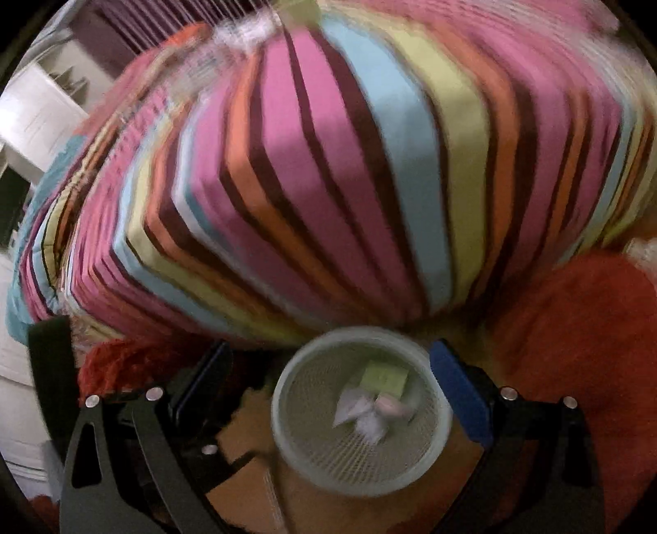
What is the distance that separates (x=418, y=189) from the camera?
150mm

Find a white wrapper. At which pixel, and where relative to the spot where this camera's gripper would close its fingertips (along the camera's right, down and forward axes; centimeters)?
(351,408), offset (3.3, 22.0, 28.7)

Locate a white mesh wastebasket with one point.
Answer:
(442,431)

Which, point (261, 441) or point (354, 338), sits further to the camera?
point (261, 441)

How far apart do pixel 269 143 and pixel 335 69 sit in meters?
0.073

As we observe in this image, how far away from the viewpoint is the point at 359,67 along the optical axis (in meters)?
0.126

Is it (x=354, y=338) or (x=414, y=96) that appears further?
(x=354, y=338)

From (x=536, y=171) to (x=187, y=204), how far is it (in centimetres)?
25.8

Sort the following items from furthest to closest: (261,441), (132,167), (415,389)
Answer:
(261,441) → (415,389) → (132,167)

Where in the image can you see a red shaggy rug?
[582, 328]

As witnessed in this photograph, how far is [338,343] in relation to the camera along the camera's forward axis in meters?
0.329

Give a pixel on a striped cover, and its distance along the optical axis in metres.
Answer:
(348,185), 0.145 metres

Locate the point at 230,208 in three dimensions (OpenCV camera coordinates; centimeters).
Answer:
(-6.7, -4.1, 15.3)

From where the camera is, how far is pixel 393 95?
0.369 feet

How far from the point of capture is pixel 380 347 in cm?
32.2

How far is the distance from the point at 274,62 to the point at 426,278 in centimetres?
25.6

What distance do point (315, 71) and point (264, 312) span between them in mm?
240

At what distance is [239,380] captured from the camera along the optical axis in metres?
0.487

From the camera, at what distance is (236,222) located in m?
0.162

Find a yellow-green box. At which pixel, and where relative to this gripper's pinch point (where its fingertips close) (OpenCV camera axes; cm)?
(384,377), offset (9.6, 16.6, 30.8)

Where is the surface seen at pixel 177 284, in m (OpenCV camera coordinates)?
(-0.155, 0.014, 0.217)

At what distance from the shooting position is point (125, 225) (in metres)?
0.173
